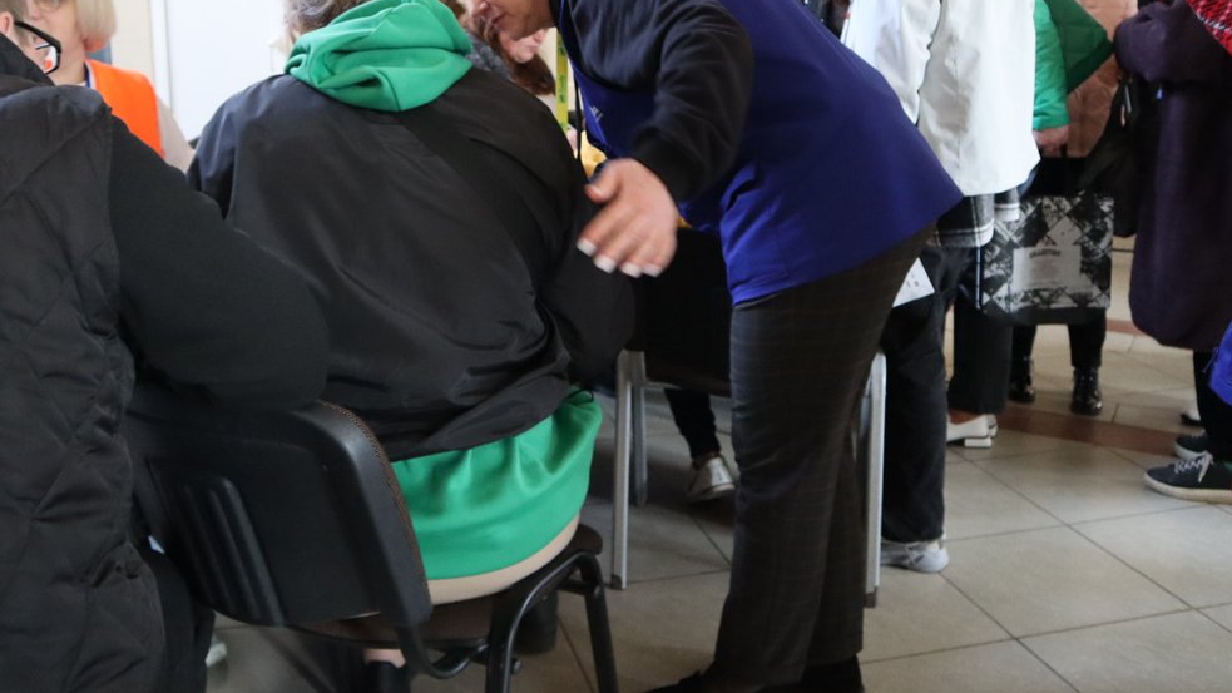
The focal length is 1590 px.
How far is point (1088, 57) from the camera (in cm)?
408.5
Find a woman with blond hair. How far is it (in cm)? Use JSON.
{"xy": [783, 238], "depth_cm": 250.5}
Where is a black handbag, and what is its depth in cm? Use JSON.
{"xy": [1123, 151], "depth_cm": 410.6}
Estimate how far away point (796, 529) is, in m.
2.65
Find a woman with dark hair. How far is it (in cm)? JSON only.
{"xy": [943, 79], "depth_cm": 320.9}
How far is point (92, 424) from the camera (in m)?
1.83
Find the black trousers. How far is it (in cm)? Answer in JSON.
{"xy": [800, 469], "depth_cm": 262.8}
